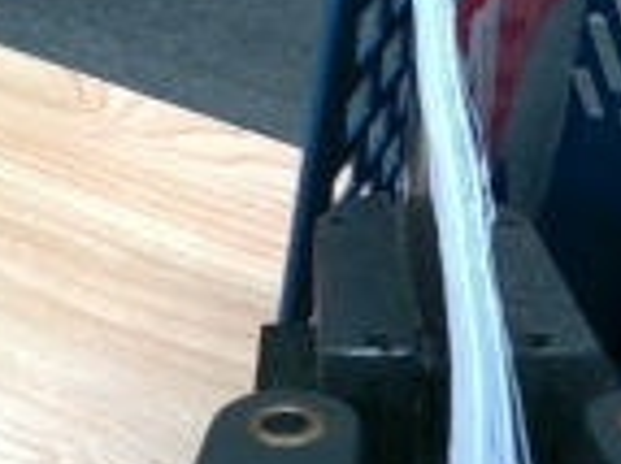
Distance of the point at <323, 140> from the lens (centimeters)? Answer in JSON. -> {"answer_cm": 18.5}
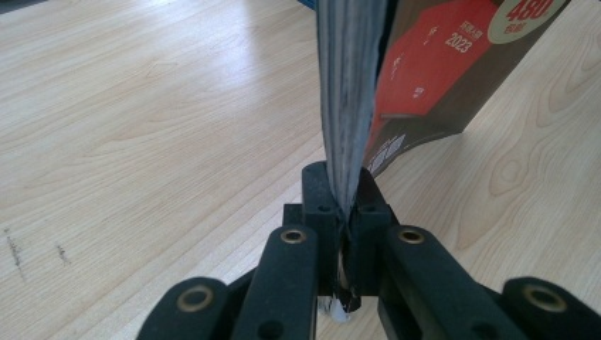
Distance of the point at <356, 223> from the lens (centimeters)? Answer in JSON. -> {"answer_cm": 8.0}
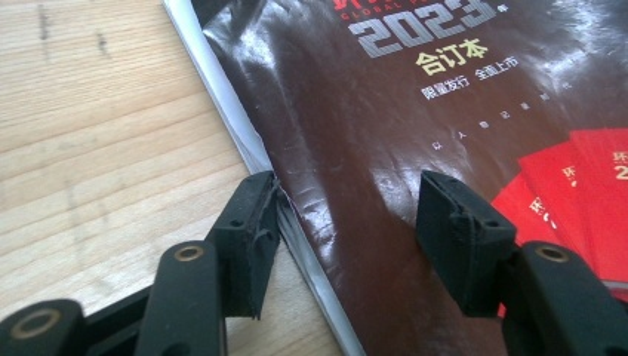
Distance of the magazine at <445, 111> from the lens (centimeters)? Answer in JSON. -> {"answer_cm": 13.7}
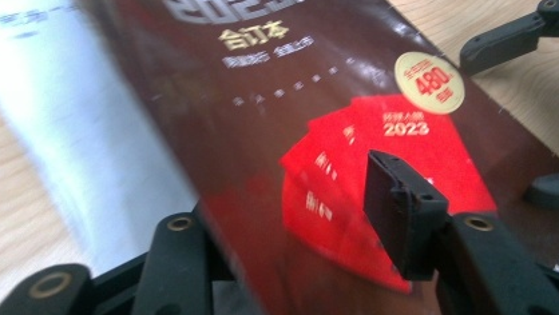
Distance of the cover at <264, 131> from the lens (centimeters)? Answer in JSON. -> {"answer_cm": 12.0}
